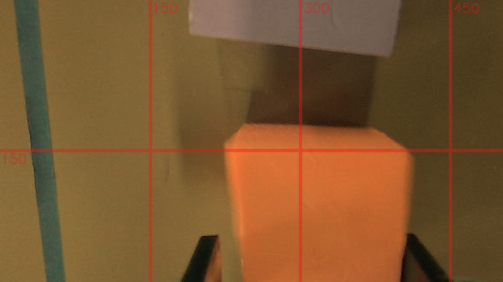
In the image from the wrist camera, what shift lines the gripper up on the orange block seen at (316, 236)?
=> 0.1 cm to the right, 1.6 cm up
